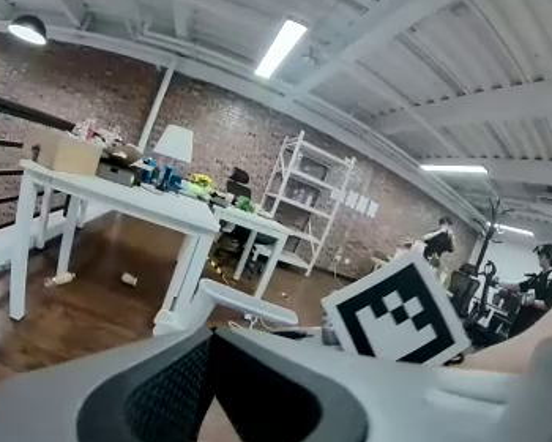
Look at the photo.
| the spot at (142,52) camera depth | 288 centimetres |
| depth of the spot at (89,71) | 265 centimetres |
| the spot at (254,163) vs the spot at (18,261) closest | the spot at (18,261) |
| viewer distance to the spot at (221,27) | 276 centimetres |
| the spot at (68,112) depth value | 265 centimetres |
